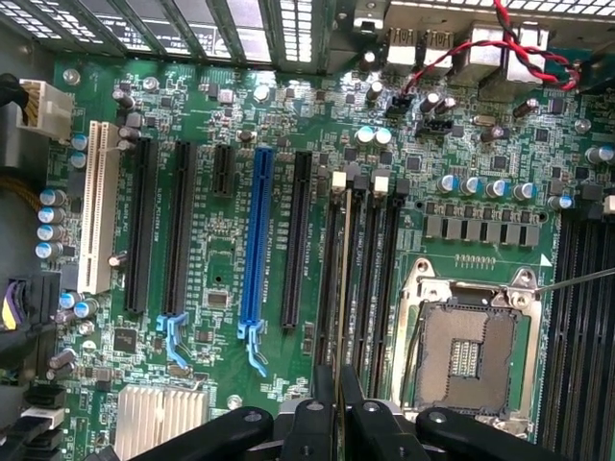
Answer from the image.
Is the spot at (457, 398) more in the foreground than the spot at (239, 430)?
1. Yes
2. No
2. No
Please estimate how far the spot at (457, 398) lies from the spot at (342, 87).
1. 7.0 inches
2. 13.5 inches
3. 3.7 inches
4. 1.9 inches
1. 7.0 inches
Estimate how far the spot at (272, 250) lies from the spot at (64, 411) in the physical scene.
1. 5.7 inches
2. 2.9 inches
1. 5.7 inches
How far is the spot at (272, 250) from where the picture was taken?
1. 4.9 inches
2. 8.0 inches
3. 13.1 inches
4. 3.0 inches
2. 8.0 inches
